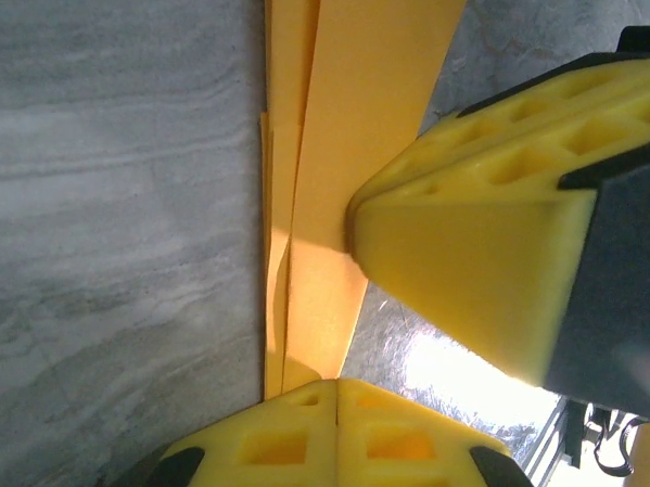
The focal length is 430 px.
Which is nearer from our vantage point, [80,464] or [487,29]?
[80,464]

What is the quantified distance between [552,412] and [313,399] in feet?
0.725

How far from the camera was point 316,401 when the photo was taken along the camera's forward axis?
0.259ft

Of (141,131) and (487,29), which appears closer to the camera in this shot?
(141,131)

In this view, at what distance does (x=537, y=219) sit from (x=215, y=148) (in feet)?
0.156

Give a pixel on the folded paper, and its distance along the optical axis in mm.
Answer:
(371,102), 83 mm

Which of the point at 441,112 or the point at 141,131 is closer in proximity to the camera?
the point at 141,131

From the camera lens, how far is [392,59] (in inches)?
3.31

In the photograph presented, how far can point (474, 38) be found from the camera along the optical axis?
0.108m

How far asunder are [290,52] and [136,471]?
7.0 cm

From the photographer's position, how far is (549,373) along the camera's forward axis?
2.66 inches

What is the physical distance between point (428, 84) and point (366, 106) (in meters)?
0.022

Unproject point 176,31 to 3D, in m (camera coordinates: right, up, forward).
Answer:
(-0.020, 0.028, 0.057)

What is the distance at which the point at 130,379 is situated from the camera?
6.2 cm

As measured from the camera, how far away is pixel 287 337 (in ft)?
0.264

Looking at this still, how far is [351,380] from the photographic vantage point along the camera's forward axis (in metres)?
0.087

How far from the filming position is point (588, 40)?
6.49 inches

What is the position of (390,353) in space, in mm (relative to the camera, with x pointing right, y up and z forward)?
(17, -28, 110)
